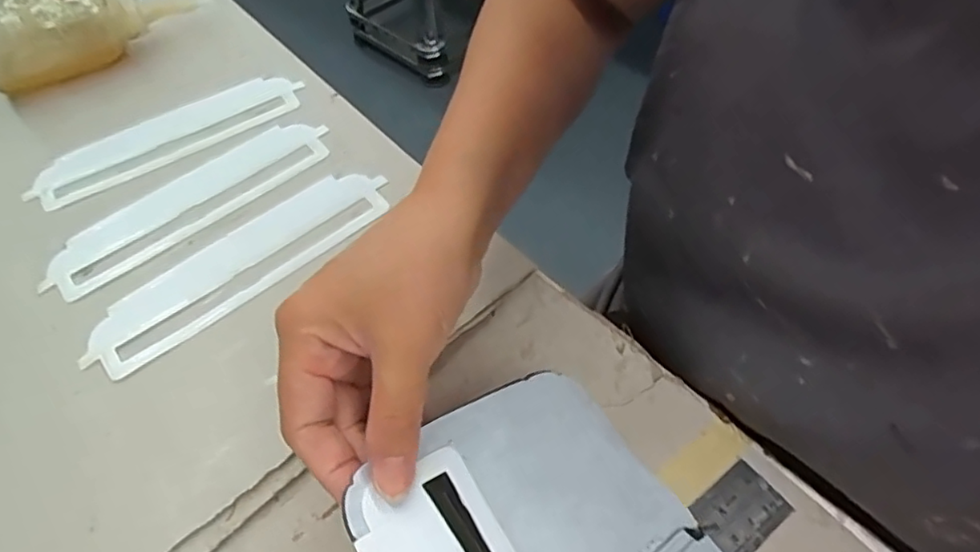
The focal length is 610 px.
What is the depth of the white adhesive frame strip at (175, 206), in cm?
39.3
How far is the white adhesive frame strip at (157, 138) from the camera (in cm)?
43.1
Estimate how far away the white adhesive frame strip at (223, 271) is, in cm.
35.9
